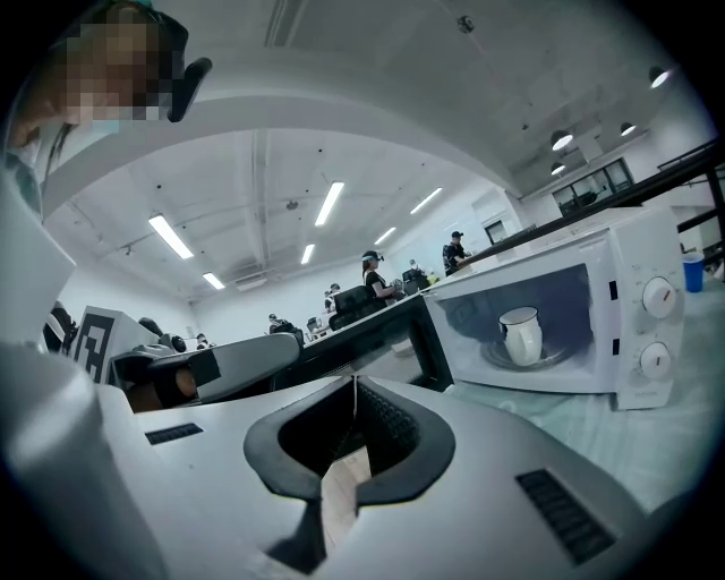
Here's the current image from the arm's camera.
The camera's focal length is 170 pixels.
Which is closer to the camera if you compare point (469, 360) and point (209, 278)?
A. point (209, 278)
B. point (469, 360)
B. point (469, 360)
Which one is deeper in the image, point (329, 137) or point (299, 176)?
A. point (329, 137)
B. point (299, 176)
B. point (299, 176)
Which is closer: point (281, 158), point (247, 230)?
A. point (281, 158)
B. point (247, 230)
A. point (281, 158)
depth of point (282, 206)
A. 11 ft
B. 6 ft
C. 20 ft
A. 11 ft
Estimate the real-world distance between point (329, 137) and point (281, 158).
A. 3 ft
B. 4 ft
A. 3 ft
